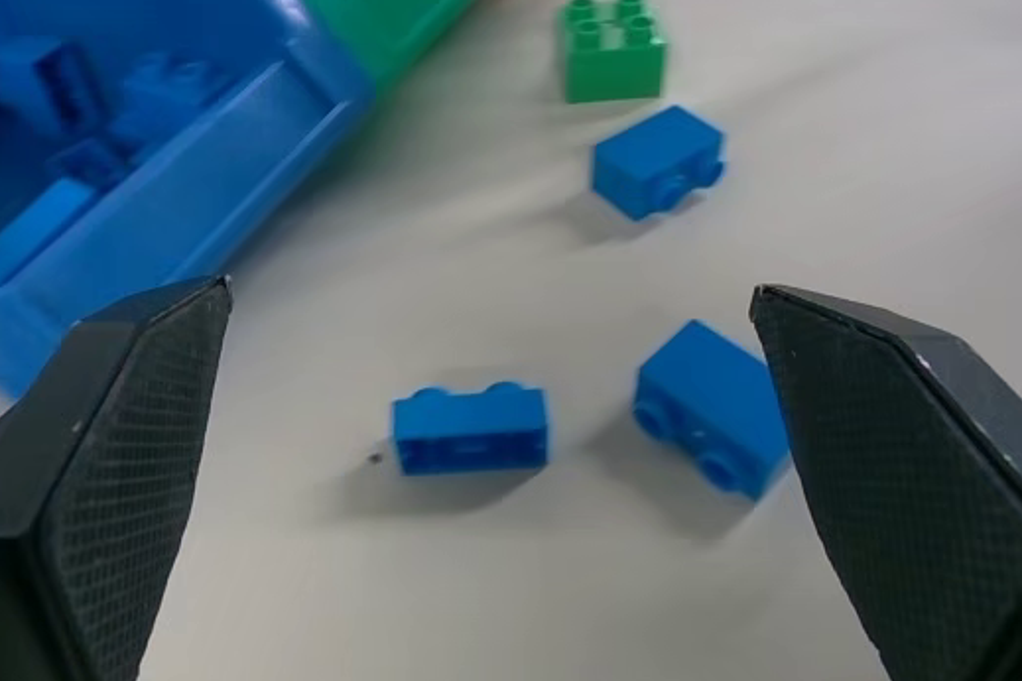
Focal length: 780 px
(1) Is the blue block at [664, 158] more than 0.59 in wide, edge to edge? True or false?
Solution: True
